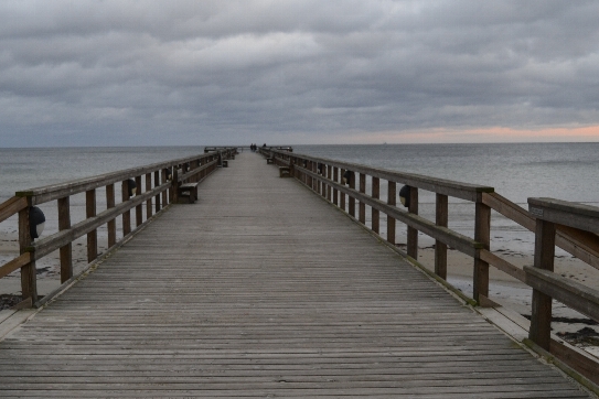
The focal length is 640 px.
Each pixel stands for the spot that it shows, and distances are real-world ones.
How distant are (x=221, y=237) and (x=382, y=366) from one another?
219 inches

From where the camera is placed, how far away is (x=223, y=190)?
18.3m

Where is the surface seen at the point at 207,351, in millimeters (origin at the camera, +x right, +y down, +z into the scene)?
(-651, 1068, 4511)

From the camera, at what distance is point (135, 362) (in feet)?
13.9

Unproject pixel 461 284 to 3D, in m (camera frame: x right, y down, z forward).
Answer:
(3.21, 1.70, 13.17)

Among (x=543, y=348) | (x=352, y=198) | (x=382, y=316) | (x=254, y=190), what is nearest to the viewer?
(x=543, y=348)

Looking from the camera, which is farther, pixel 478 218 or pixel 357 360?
pixel 478 218

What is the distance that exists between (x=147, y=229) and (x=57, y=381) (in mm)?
6659

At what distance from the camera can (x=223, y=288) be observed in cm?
637

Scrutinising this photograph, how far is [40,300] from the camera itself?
18.7 feet

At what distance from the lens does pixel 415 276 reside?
708cm

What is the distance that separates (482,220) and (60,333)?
365cm

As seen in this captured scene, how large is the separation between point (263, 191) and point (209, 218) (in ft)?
20.5

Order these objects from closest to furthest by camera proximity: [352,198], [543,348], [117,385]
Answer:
[117,385] < [543,348] < [352,198]

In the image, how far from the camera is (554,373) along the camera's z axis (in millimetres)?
4185

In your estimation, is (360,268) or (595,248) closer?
(595,248)

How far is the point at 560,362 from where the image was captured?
4319 mm

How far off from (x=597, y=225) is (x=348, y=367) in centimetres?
173

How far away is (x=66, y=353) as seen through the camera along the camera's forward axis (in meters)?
4.38

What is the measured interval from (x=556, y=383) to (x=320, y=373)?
141 cm

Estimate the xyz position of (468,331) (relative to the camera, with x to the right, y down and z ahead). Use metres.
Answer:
(1.30, 1.02, 5.13)

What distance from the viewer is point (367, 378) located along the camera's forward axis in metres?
4.06

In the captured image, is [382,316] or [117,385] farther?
[382,316]
